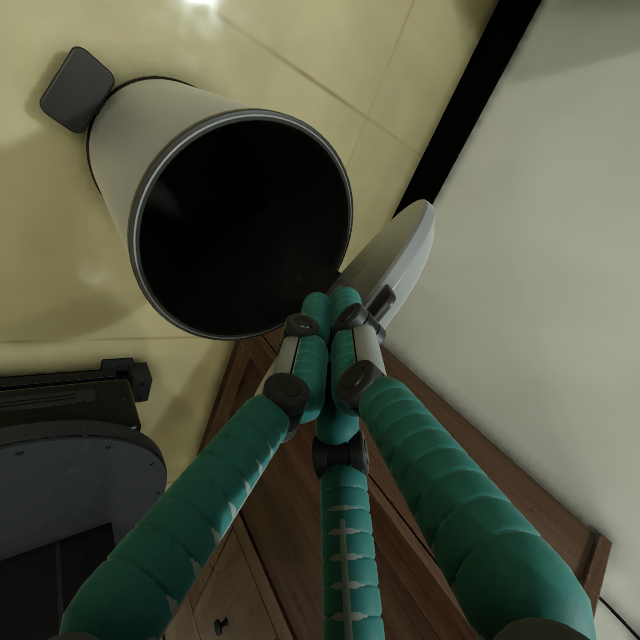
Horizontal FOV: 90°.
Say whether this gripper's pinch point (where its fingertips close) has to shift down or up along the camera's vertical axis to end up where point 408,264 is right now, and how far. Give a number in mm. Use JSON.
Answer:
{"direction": "up", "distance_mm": 33}

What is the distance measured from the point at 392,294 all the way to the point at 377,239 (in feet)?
0.60

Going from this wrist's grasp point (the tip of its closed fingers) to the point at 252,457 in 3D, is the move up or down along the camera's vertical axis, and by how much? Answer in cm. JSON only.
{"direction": "down", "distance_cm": 3.5}

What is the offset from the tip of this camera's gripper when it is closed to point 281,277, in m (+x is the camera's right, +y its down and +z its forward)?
(-0.065, -0.063, 0.311)

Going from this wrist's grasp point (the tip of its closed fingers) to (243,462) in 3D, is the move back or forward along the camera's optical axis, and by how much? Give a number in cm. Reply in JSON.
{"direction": "back", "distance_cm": 9.2}

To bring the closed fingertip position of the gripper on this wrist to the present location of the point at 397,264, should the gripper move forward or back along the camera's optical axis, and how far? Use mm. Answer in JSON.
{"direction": "forward", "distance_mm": 27}

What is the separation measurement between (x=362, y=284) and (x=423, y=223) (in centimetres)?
5.8

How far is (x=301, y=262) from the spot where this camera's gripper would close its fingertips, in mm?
314

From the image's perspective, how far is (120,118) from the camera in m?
0.36

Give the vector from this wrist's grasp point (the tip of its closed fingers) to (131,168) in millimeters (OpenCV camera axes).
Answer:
(-173, -132, 112)

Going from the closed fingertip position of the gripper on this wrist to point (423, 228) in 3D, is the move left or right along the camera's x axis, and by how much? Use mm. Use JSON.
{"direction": "right", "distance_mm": 62}

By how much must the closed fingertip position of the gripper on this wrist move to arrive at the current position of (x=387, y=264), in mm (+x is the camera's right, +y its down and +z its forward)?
(36, -34, 36)

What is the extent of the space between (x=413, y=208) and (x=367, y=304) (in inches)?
5.06

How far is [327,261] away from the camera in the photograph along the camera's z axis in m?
0.43

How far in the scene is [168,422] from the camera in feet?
2.94

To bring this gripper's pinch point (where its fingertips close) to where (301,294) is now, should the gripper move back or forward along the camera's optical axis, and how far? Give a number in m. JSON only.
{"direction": "forward", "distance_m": 0.275}

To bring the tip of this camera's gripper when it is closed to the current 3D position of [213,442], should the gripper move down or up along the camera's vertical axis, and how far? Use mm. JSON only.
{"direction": "down", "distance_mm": 32}

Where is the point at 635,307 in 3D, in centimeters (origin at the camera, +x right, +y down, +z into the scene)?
(56.8, -2.3, 57.2)

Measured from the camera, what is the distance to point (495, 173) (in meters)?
0.75

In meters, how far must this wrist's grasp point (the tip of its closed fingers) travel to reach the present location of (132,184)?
0.22
